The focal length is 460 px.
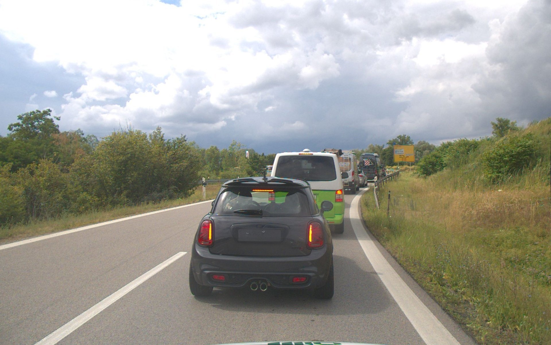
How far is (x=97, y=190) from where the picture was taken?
2468cm

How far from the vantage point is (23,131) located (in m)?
70.2

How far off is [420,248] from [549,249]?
2.40 meters

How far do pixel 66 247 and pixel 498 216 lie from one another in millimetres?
10914

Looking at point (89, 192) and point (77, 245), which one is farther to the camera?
point (89, 192)

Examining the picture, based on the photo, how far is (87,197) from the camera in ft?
74.1

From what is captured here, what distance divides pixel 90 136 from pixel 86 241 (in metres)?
66.3

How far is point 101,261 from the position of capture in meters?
7.79

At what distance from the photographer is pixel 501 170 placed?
79.3ft

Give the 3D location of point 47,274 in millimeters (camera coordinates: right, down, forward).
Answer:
(-3425, 1464, 6833)

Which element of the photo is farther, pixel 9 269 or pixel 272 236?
pixel 9 269

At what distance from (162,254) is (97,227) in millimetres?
4743

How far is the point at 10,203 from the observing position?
17.0 metres

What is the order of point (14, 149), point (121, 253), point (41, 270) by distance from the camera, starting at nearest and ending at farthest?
point (41, 270)
point (121, 253)
point (14, 149)

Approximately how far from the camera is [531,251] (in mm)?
9275

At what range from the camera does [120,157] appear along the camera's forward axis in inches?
1072

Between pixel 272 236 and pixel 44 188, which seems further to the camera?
pixel 44 188

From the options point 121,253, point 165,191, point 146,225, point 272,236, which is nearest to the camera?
point 272,236

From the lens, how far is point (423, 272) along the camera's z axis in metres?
7.29

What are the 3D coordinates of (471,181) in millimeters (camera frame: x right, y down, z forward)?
(11109, 667, 26829)

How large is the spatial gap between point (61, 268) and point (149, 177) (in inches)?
909

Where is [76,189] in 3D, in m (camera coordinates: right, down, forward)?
(-9.65, 0.88, 21.96)

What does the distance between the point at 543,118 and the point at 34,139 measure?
70627 mm
